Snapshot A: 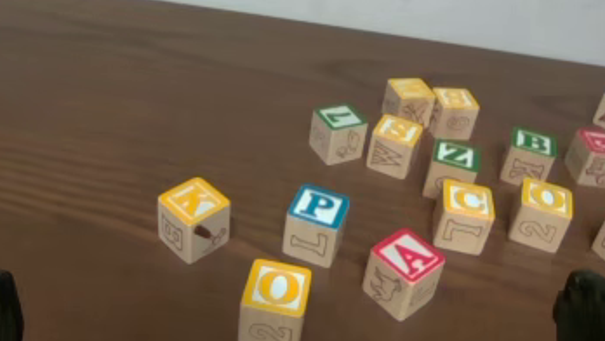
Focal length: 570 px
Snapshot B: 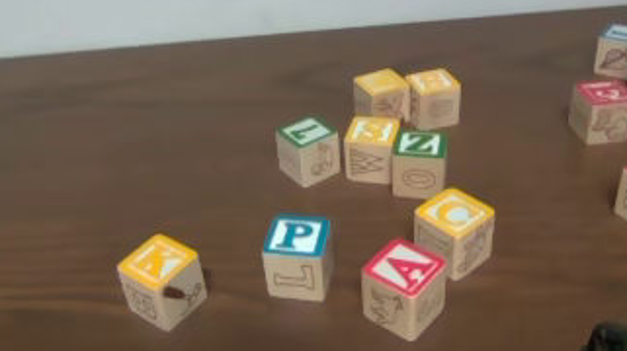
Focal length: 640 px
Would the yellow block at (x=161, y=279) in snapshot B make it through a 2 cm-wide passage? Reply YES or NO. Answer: NO.
